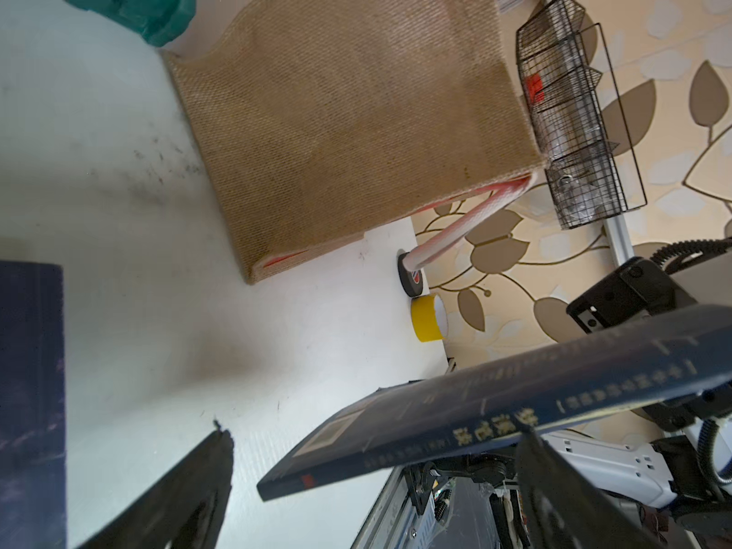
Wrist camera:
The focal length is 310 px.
Out of the book near (508, 404) and the spot at (57, 524), the one further from the camera is the spot at (57, 524).
Seen from the camera, the yellow tape roll near (429, 318) lies at a depth of 587mm.
Along the camera's viewing axis, the canvas bag near (356, 142) is 242mm out.
The camera is separated from the spot at (169, 450) by 197mm.
In the real scene, the book near (508, 404) and the yellow tape roll near (429, 318) are separated by 501mm, point to point.
Of the spot at (449, 140) and the spot at (723, 183), nearest the camera position is the spot at (449, 140).
The photo places the spot at (134, 186) at a depth of 216mm.
Comparing the spot at (355, 505) with the spot at (433, 363), the nearer to the camera is the spot at (355, 505).
